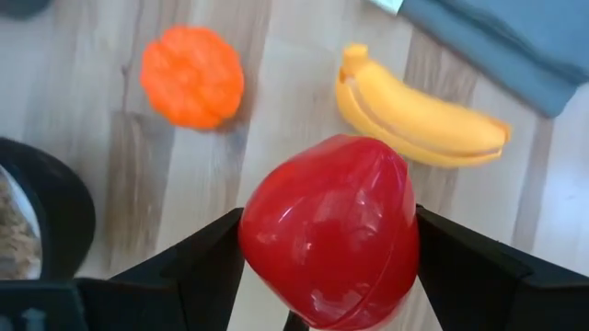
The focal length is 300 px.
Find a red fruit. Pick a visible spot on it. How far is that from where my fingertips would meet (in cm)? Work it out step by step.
Where the fingertips would meet: pixel (325, 220), depth ≈ 11.0 cm
Red fruit: pixel (328, 244), depth ≈ 7.3 cm
Forward = object depth − fingertip depth = 7.3 − 11.0 = -3.7 cm
Right of the fingertips ≈ -0.3 cm
Down from the fingertips ≈ -0.1 cm
Straight-line distance = √(forward² + right² + down²) = √((-3.7)² + (-0.3)² + (-0.1)²) = 3.7 cm
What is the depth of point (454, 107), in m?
0.15
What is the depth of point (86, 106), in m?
0.18
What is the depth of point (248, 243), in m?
0.08
